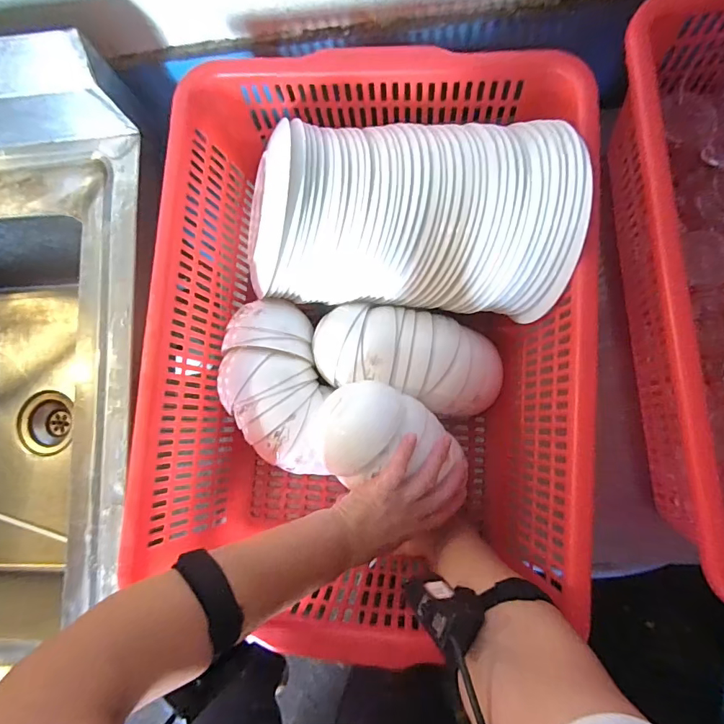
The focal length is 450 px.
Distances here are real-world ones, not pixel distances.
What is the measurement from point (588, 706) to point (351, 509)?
23.6cm

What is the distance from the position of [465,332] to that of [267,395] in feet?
0.788

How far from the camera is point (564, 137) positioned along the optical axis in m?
0.440

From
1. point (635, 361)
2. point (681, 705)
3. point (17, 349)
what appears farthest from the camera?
point (681, 705)

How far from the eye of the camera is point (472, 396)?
0.531 m

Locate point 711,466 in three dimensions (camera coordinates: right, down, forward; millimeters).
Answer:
(297, 89, 384)

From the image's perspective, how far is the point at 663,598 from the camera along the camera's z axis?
3.803 ft

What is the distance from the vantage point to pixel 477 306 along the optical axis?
50.6 centimetres

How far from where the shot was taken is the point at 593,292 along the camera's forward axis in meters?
0.421

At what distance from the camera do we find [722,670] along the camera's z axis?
41.94 inches

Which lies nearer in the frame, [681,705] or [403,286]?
[403,286]

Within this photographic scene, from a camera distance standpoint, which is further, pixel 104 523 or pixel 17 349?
pixel 17 349

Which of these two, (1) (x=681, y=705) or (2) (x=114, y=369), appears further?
(1) (x=681, y=705)

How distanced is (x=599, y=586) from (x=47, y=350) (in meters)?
1.457

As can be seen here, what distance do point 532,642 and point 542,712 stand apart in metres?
0.047

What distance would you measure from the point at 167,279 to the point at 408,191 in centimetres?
26.6

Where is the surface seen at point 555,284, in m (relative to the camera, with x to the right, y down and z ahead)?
(0.192, -0.076, 0.452)

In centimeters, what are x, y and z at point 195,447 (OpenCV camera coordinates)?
(-19.4, 10.0, 52.9)

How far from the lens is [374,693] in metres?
0.609

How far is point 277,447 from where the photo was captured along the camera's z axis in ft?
1.706

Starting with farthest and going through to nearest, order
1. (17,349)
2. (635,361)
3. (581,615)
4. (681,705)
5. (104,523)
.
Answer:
(681,705) → (17,349) → (635,361) → (104,523) → (581,615)

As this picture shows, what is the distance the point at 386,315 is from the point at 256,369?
0.163m

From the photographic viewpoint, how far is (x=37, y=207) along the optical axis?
1.936ft
